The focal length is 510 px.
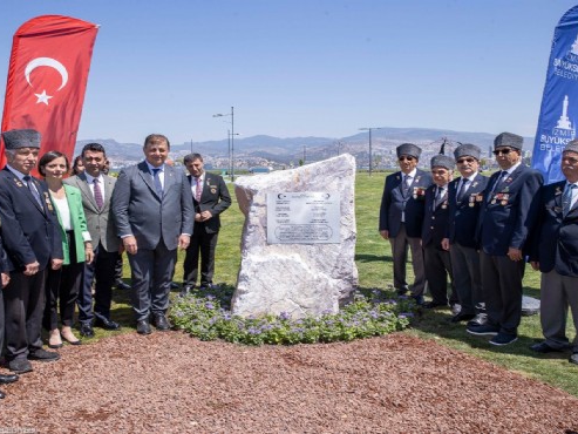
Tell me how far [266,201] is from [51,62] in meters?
3.15

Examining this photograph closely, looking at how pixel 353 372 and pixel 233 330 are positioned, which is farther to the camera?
pixel 233 330

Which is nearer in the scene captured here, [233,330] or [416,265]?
[233,330]

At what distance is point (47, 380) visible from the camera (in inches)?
179

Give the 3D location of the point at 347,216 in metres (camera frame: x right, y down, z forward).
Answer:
(0.73, -0.01, 6.34)

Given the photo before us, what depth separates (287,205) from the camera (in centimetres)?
624

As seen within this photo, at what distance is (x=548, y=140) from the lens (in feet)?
22.4

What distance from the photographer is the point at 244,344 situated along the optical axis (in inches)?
222

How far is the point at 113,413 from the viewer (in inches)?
153

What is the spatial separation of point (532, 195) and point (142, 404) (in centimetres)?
442

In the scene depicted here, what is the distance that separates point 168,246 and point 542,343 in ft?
14.1

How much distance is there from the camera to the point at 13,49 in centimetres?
602

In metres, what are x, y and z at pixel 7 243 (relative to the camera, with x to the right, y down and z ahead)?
(-2.52, 0.24, 4.50)

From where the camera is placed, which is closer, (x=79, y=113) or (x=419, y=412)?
(x=419, y=412)

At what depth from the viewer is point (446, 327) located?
632 cm

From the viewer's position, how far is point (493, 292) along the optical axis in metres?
6.01

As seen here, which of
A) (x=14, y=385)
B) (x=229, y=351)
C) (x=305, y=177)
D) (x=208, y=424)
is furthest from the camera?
(x=305, y=177)

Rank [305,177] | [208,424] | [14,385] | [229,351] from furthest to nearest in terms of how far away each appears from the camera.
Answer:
[305,177], [229,351], [14,385], [208,424]

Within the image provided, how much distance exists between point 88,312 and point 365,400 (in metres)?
3.56

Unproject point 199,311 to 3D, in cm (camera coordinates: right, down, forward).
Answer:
(-110, 117, 627)

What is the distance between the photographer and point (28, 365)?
478 cm

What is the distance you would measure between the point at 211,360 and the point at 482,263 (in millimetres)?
3307

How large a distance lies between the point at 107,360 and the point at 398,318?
132 inches
